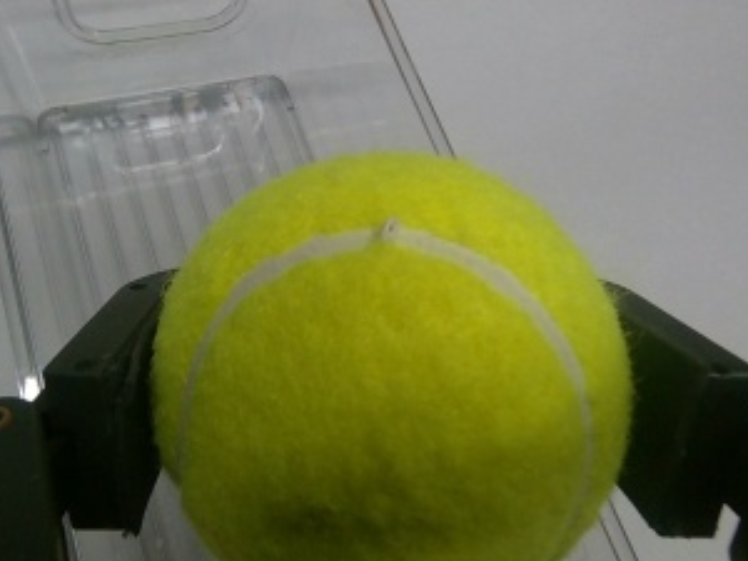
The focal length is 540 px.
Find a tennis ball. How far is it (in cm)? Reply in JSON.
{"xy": [395, 380], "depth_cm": 5.9}
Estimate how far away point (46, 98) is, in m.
0.198
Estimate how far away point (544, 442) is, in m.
0.062
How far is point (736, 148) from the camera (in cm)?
25.2
